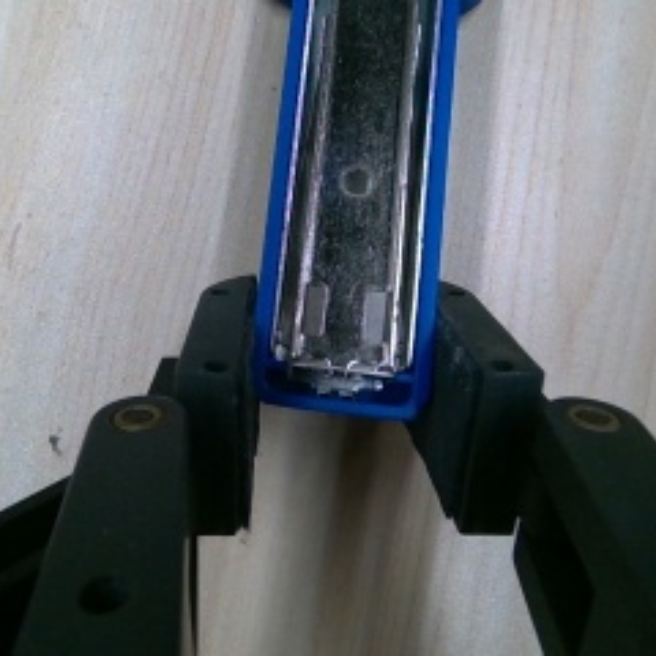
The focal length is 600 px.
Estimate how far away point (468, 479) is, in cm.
8.0
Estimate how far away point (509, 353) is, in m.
0.078
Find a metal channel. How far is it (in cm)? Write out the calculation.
Position in the image: (353, 198)
Edges: (288, 188), (422, 200)
Size in pixels = sqrt((422 - 288)**2 + (200 - 188)**2) = 135 px
Physical size ~ 2.1 cm
Distance from the camera = focal length * physical size / size in pixels = 600 * 2.1 / 135 = 9.3 cm
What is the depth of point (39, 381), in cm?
11.7
